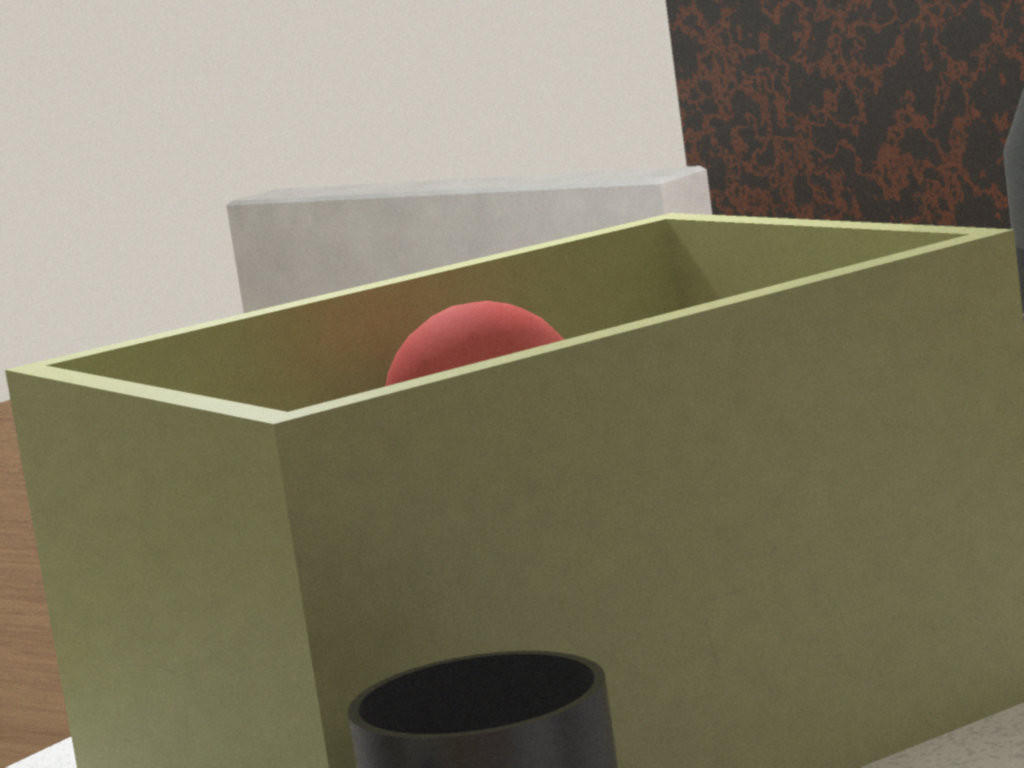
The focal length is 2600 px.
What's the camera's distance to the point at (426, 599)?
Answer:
0.793 m
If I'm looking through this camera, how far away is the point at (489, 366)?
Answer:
0.800 m
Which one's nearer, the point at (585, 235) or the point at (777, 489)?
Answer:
The point at (777, 489)
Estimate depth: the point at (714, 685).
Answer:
0.859 m
